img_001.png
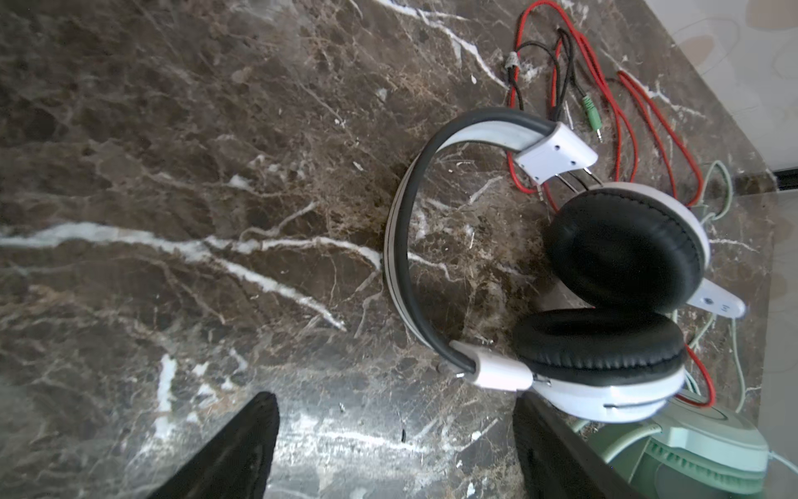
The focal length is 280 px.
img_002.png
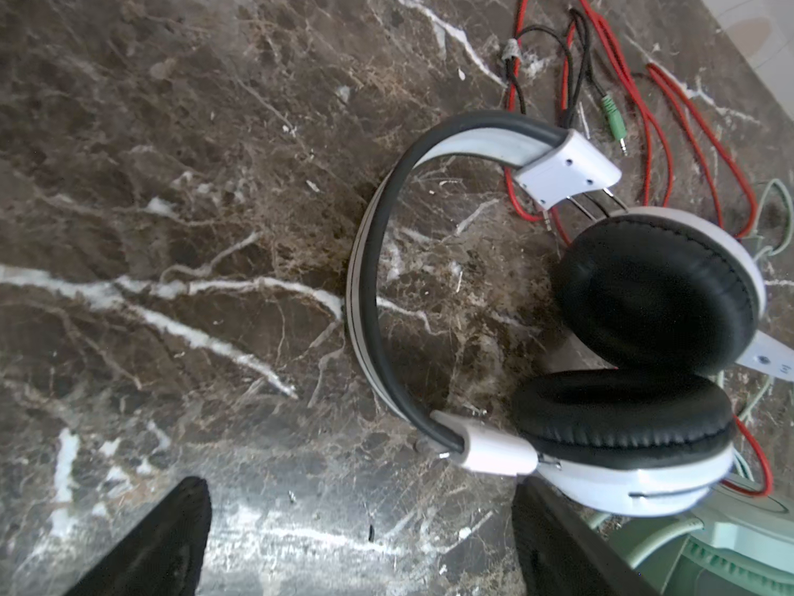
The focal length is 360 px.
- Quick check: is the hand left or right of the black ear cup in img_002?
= left
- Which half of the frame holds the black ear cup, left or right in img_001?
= right
